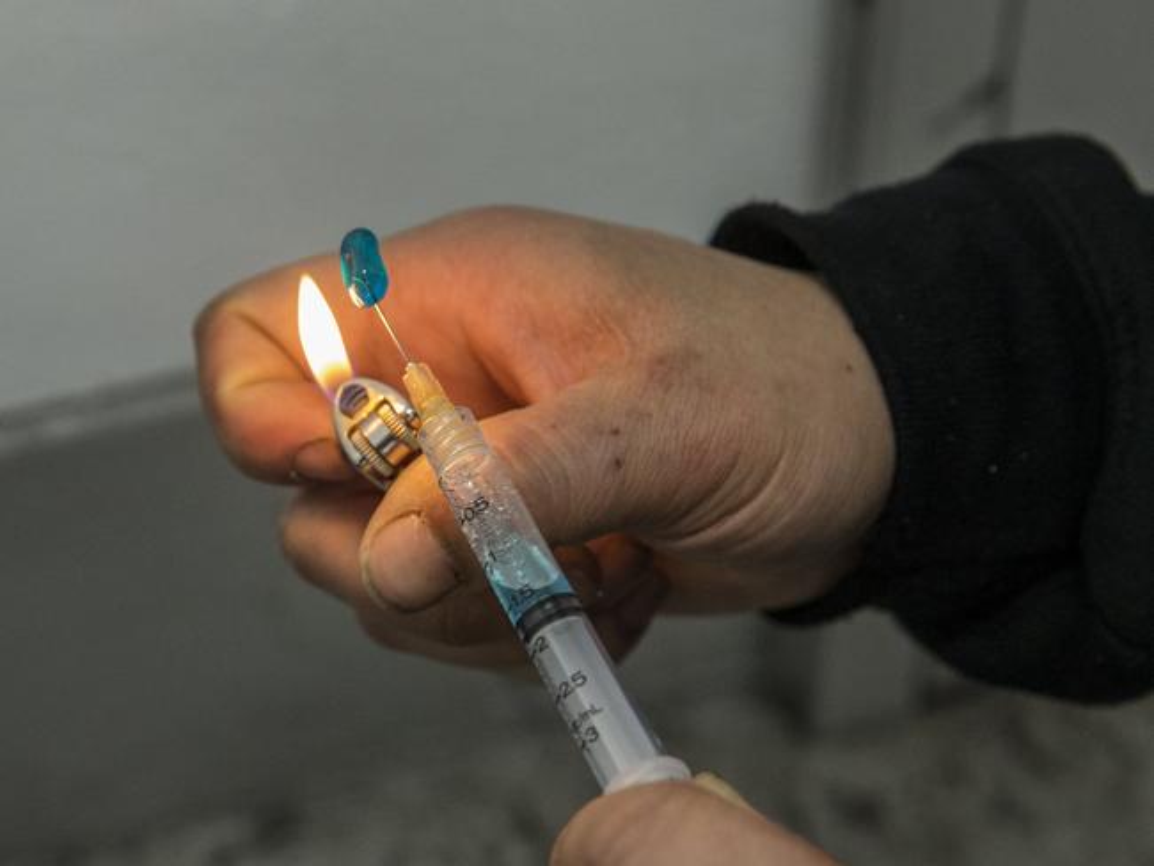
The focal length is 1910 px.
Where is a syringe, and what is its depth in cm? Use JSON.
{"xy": [522, 570], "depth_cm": 35.3}
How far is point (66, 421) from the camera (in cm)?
48.8
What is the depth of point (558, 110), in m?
0.489
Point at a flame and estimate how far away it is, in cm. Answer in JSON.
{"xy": [320, 336], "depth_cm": 38.4}
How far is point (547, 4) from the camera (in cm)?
47.1
